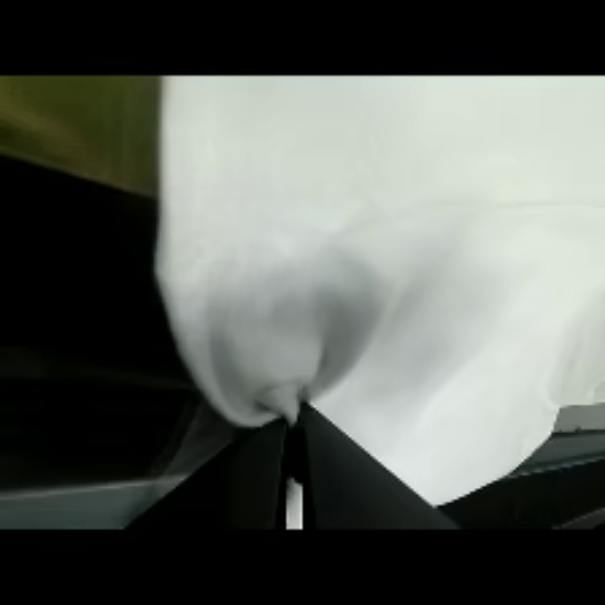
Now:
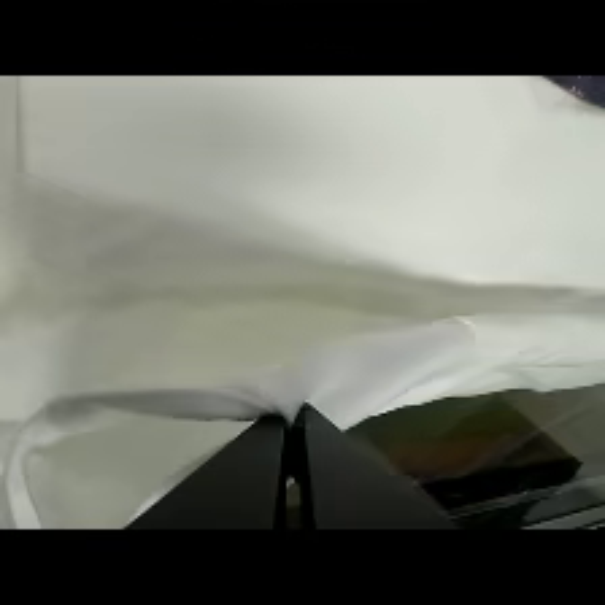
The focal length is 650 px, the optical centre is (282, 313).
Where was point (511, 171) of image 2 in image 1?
out of view
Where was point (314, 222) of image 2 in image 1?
out of view
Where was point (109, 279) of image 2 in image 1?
out of view
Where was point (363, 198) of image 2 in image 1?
out of view
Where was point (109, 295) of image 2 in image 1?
out of view
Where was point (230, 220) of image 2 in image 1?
out of view
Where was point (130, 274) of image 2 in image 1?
out of view
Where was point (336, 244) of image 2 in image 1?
out of view
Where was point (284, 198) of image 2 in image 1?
out of view
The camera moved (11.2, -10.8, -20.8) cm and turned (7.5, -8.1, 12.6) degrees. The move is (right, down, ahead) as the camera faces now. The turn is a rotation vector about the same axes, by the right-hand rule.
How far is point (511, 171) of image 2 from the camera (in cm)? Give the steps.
Match in image 1: out of view, so can't triangulate
Estimated depth ~ 35.5 cm
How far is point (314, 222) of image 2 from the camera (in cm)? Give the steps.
Match in image 1: out of view, so can't triangulate
Estimated depth ~ 30.3 cm
